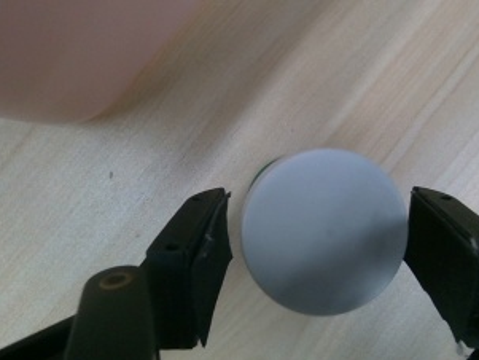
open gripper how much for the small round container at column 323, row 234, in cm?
About 3.8 cm
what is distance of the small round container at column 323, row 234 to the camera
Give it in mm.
About 80 mm
